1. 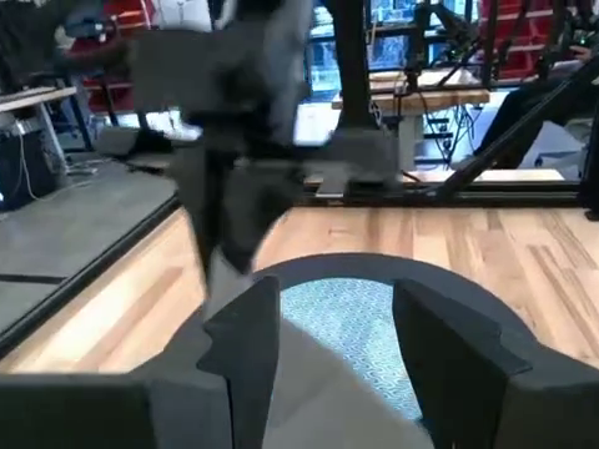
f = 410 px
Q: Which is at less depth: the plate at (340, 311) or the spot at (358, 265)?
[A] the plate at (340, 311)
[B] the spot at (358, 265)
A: [A]
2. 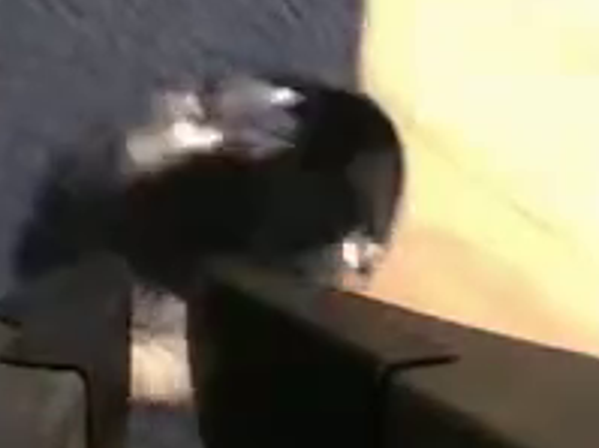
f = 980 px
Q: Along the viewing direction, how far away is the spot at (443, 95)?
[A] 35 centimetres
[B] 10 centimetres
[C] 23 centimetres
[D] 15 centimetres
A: [D]
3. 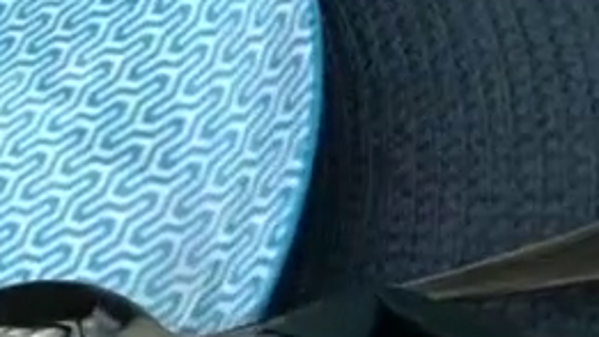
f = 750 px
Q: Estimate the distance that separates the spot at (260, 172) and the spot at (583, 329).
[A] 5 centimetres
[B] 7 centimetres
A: [B]
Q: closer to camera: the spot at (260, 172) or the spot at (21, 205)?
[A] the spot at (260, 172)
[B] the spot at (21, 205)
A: [A]
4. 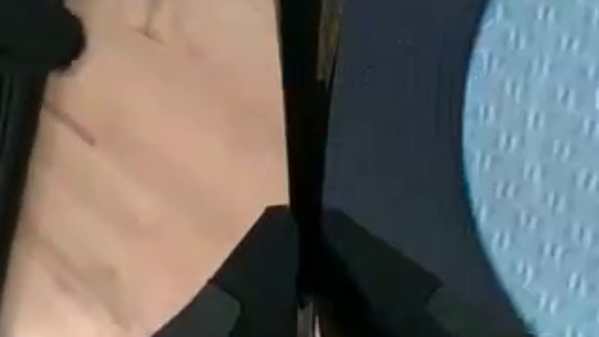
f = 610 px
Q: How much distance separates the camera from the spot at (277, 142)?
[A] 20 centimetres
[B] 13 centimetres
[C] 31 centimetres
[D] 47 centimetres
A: [C]
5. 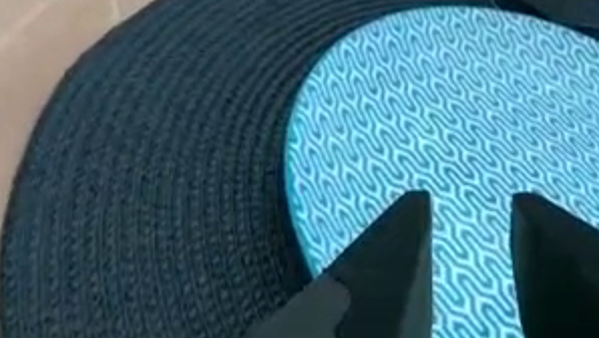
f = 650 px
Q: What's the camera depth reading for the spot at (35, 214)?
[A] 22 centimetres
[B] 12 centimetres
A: [A]
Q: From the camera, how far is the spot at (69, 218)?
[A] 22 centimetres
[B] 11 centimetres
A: [A]
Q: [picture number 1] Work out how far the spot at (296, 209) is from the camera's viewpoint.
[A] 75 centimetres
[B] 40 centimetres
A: [A]
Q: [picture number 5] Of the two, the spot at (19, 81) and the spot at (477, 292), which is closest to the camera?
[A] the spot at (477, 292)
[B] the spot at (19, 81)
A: [A]
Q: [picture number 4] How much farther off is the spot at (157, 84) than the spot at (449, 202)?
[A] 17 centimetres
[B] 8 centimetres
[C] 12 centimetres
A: [C]
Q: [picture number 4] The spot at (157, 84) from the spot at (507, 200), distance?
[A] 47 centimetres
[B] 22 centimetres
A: [B]
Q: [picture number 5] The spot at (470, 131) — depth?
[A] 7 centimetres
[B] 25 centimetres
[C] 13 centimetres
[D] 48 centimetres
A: [B]
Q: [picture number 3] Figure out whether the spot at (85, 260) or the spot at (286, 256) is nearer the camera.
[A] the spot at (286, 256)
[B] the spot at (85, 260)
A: [A]
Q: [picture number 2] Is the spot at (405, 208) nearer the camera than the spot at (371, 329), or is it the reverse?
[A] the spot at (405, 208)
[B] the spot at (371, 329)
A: [B]
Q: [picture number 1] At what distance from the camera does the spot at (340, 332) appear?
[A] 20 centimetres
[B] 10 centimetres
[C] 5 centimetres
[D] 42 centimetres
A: [D]
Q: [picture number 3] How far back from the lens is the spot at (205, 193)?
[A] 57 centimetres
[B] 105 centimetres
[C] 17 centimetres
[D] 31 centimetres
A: [C]
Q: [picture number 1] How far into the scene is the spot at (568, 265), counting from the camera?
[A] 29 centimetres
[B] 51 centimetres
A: [B]
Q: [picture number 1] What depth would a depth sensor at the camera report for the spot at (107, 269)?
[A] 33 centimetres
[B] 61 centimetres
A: [B]
